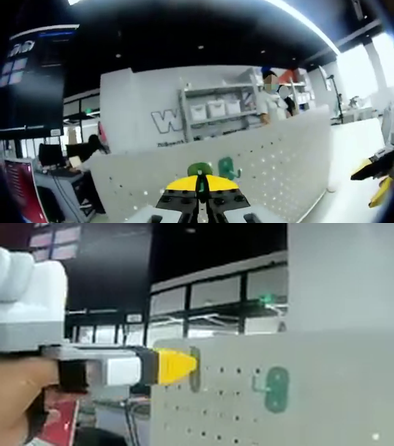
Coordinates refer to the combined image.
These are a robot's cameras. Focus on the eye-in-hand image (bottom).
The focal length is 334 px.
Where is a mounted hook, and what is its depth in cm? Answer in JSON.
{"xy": [276, 388], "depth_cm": 32.6}
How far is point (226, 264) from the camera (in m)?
4.373
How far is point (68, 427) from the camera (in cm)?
68.0
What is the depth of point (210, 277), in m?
4.702
